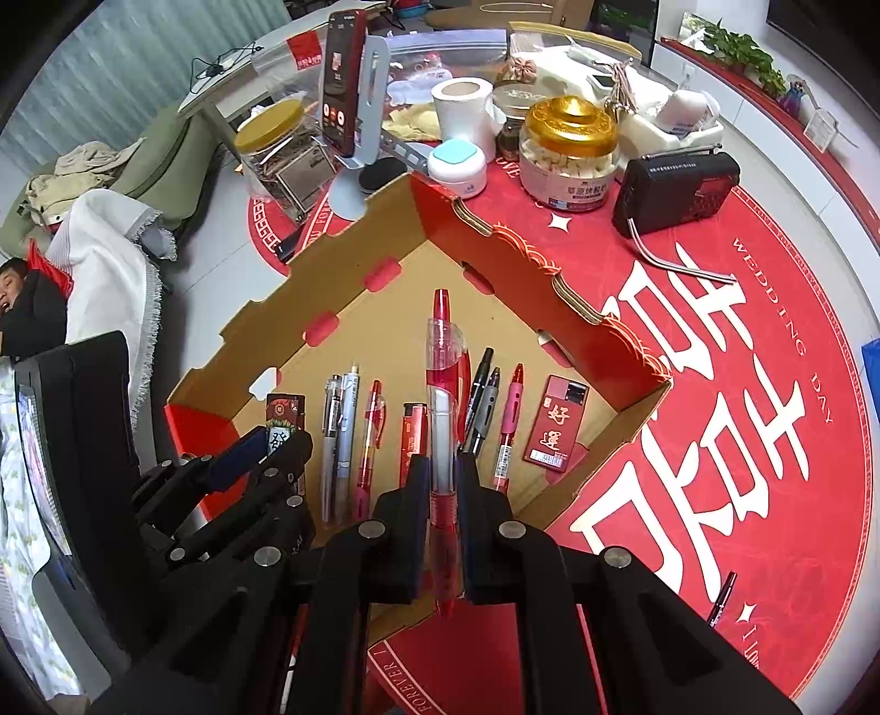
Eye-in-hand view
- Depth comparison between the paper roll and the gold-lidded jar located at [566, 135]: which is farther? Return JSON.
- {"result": "paper roll"}
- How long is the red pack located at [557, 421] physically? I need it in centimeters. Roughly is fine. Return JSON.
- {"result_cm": 7}
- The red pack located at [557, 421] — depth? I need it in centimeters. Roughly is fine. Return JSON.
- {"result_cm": 24}
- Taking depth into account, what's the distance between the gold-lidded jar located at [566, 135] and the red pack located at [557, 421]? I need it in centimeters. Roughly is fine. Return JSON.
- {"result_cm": 24}
